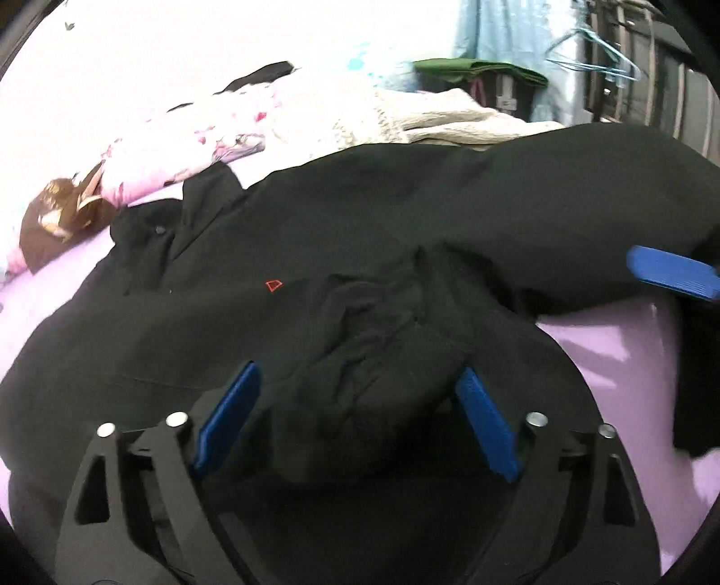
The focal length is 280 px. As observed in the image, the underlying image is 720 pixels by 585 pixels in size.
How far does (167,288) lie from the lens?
23.2 cm

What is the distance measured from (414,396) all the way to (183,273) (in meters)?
0.245

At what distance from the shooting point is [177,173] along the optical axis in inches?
20.64

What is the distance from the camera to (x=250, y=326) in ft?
0.607

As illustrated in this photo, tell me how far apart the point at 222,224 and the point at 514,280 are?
280 millimetres

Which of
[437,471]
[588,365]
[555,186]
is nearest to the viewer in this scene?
[437,471]

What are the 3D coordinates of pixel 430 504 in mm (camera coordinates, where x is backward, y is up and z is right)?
(-98, -97, 35)

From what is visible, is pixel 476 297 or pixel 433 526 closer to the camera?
pixel 433 526

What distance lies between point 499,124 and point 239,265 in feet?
1.303

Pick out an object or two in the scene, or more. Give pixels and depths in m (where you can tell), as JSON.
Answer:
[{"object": "pink floral pillow", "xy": [189, 149], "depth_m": 0.515}, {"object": "sleeve", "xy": [374, 342], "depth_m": 0.147}, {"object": "lilac bed sheet", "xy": [608, 342]}]

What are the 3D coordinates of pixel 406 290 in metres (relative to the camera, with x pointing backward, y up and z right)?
(-0.172, 0.002, 0.032)

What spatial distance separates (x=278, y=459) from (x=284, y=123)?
534mm

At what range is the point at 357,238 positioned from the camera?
0.222 metres

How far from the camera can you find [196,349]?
0.171 metres

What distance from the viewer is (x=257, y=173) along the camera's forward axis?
46.9 cm

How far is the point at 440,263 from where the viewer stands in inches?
7.06

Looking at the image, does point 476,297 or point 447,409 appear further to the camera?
point 476,297

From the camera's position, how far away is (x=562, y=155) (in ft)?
0.615
